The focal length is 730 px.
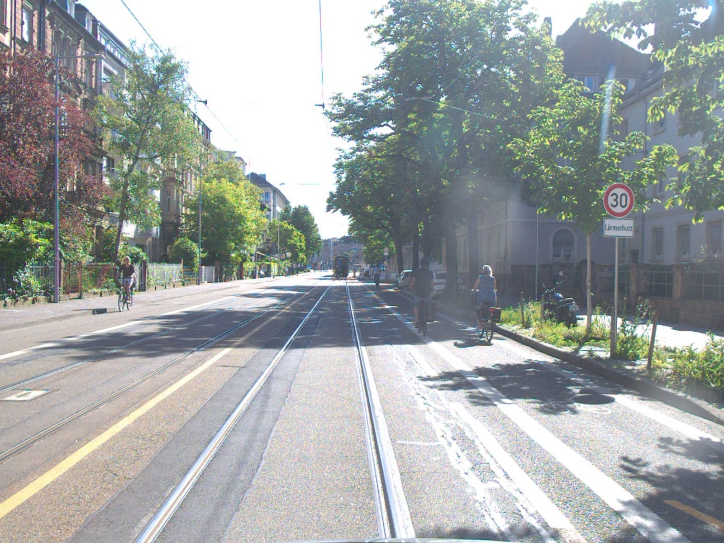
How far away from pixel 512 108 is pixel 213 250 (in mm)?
41089

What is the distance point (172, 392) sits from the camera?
353 inches

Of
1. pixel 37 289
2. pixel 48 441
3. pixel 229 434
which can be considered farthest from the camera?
pixel 37 289

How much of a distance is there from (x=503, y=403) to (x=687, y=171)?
467 cm

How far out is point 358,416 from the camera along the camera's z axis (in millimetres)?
7615

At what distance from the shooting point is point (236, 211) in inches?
2600

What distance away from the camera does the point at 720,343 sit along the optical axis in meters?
10.1

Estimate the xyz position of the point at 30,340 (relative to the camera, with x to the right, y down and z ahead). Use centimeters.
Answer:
(-676, 134, 1495)

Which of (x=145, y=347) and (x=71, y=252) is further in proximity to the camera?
(x=71, y=252)

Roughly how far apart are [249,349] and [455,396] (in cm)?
585

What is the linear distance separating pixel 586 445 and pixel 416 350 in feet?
23.6

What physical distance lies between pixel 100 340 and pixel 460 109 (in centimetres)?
1767

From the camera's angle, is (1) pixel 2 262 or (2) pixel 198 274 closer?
(1) pixel 2 262

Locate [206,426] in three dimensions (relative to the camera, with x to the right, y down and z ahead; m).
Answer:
(-1.49, 1.42, 7.04)

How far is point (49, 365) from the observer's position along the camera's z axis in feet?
36.9

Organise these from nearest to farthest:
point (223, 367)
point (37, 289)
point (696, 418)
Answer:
point (696, 418)
point (223, 367)
point (37, 289)

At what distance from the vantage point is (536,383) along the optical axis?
410 inches

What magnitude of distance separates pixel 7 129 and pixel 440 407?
22.8 meters

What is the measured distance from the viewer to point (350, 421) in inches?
293

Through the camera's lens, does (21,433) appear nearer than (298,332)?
Yes

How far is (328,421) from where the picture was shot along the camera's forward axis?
739 cm

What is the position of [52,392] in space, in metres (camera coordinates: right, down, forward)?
(-3.71, 1.39, 8.80)

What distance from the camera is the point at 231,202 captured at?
65.3 metres
